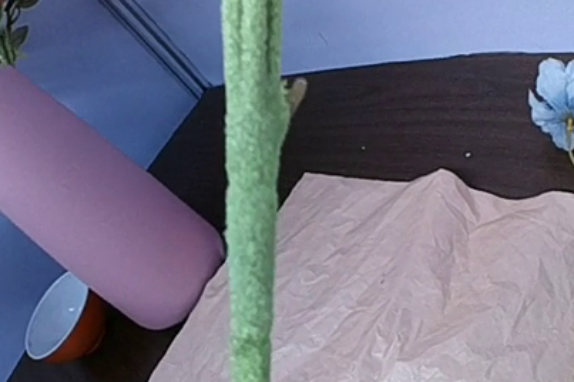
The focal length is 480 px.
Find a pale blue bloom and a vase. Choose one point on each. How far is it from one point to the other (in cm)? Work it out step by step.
Pale blue bloom: pixel (570, 100), depth ≈ 26.1 cm
Vase: pixel (70, 190), depth ≈ 35.6 cm
Offset across the image ≈ 35.3 cm
Depth offset = 35.6 − 26.1 = 9.5 cm
Total distance = √(offset across the image² + depth offset²) = √(35.3² + 9.5²) = 36.6 cm
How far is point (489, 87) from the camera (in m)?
0.383
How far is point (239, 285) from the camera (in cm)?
7.7
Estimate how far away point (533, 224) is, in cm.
27.6
